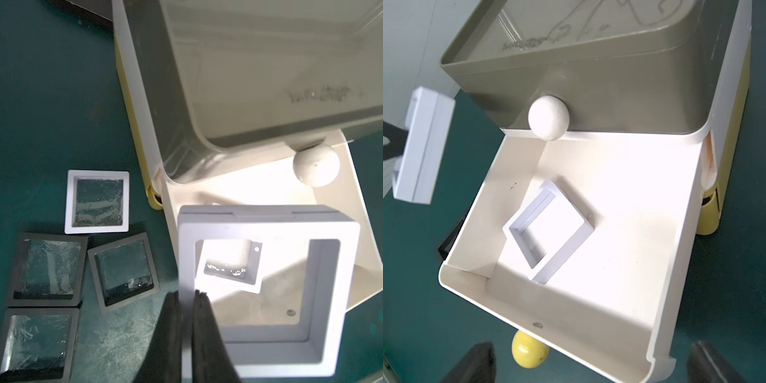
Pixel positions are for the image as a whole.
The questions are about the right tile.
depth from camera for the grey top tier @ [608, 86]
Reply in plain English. The grey top tier @ [608, 86] sits about 0.168m away.
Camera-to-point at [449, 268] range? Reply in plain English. Roughly 0.250m from the viewpoint.
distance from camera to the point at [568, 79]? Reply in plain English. That's 0.177m.
